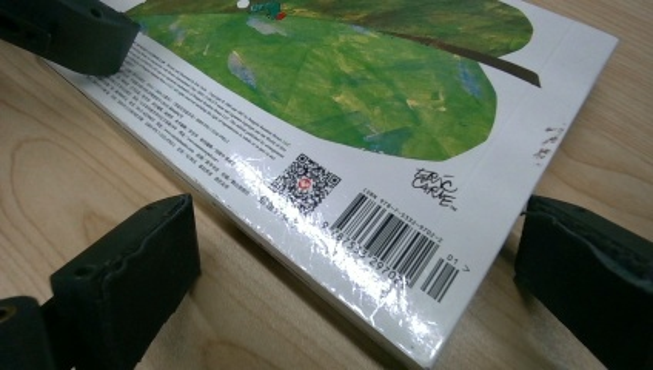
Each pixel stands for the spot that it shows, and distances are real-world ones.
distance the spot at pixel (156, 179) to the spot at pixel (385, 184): 3 inches
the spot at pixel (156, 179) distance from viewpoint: 4 inches
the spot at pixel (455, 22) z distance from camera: 5 inches
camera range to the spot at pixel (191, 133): 4 inches
